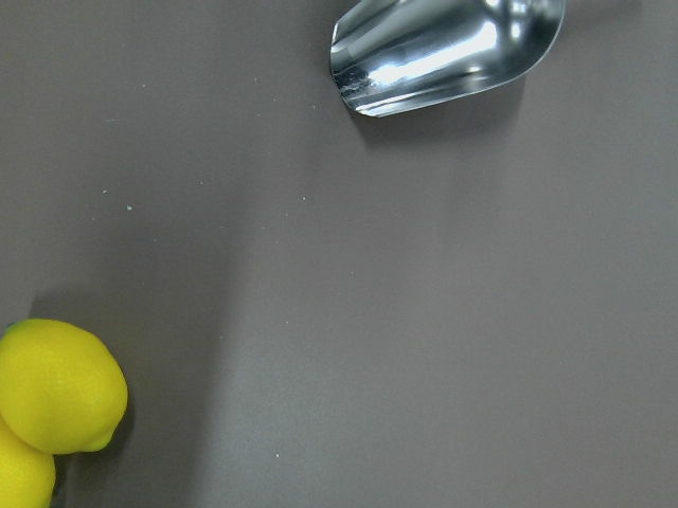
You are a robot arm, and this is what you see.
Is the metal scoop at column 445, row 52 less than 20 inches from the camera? yes
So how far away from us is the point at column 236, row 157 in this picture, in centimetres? 33.3
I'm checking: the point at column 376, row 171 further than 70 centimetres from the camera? no
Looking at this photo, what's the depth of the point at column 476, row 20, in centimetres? 31.4
